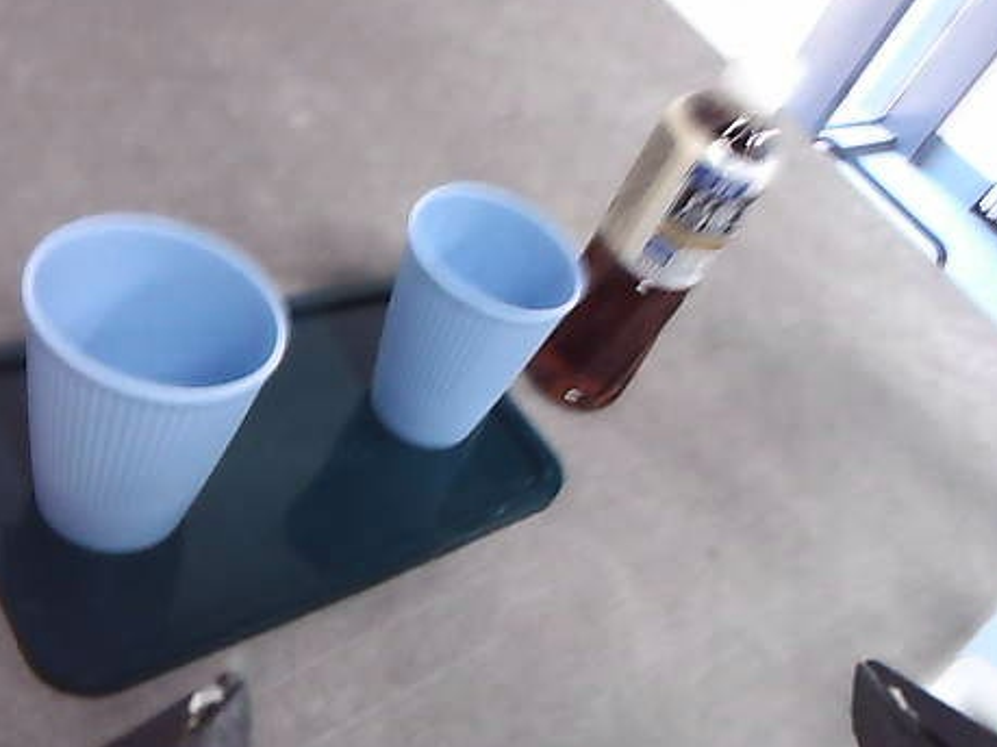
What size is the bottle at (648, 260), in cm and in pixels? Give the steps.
Real size ~ 20.1 cm
Edge pixels: (567, 402), (752, 83)
Size in pixels = sqrt((752 - 567)**2 + (402 - 83)**2) = 369 px
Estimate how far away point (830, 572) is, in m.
0.59
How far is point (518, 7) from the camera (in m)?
0.90
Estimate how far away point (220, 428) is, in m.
0.34
